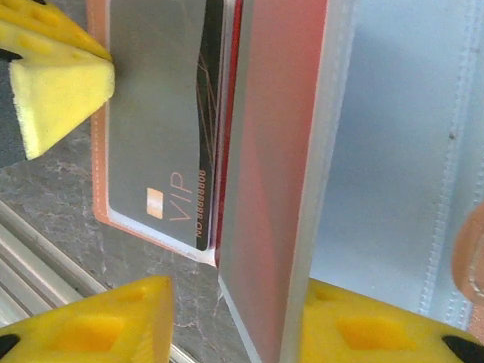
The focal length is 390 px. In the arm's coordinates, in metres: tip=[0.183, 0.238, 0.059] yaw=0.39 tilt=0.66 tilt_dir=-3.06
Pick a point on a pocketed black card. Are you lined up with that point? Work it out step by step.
Pocketed black card: pixel (159, 101)
Where the gripper would land if lowered straight down: (247, 278)
Error right in the image: about -0.056 m
Error up in the image: about 0.037 m
Image right, in the arm's axes = (cos(yaw), sin(yaw)) = (cos(0.39), sin(0.39)) = (0.925, 0.380)
Image up, in the arm's axes = (-sin(yaw), cos(yaw)) = (-0.380, 0.925)
Move = error right * image right + error up * image up = -0.056 * (0.925, 0.380) + 0.037 * (-0.380, 0.925) = (-0.066, 0.013) m
Goal = tip + move = (0.183, 0.238) + (-0.066, 0.013) = (0.117, 0.251) m
Distance to move = sqrt((-0.066)^2 + 0.013^2) = 0.067 m
Lined up (within 0.02 m)? 0.067 >= 0.02, so no
